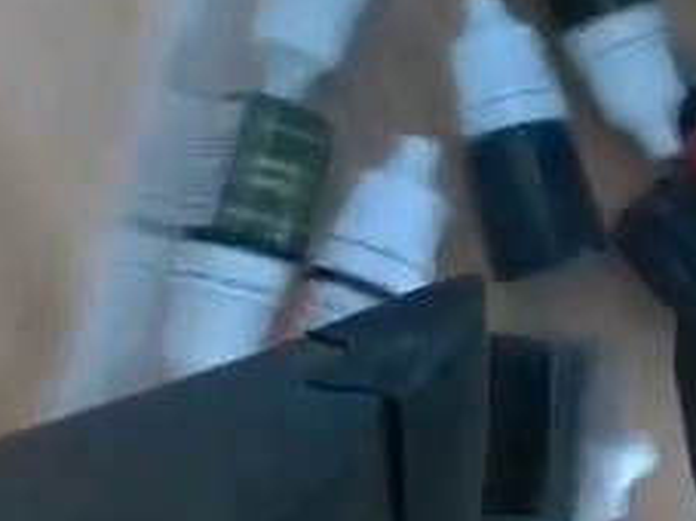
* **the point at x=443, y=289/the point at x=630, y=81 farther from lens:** The point at x=630, y=81
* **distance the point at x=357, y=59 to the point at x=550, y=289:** 5.2 centimetres
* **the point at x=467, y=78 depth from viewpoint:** 16.2 centimetres
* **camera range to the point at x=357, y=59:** 17.2 centimetres
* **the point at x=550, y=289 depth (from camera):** 17.0 centimetres
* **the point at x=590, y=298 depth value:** 17.0 centimetres
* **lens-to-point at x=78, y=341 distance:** 16.3 centimetres
